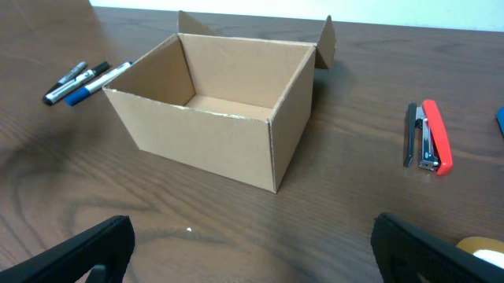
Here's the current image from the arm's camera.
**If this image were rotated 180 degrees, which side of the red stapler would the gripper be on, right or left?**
Right

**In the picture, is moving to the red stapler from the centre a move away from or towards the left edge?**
Away from

